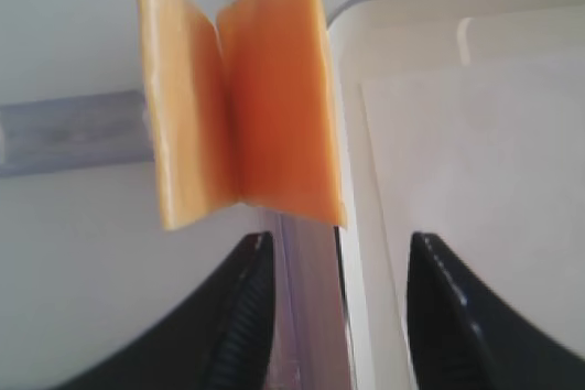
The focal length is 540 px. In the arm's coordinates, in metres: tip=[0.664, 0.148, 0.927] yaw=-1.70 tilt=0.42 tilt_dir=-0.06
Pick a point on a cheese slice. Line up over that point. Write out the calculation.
Cheese slice: pixel (185, 88)
Where the gripper would land: (344, 219)
Error right in the picture ≈ -0.053 m
Error up in the picture ≈ 0.045 m
Picture right, in the arm's axes = (cos(yaw), sin(yaw)) = (cos(-1.70), sin(-1.70)) = (-0.129, -0.992)
Picture up, in the arm's axes = (-sin(yaw), cos(yaw)) = (0.992, -0.129)
Move = error right × picture right + error up × picture up = -0.053 × (-0.129, -0.992) + 0.045 × (0.992, -0.129) = (0.051, 0.047) m
New position = tip + move = (0.664, 0.148) + (0.051, 0.047) = (0.715, 0.195) m
Length of the move = √(0.051² + 0.047²) = 0.069 m
Lined up to begin with (within 0.02 m)? 0.069 ≥ 0.02, so no
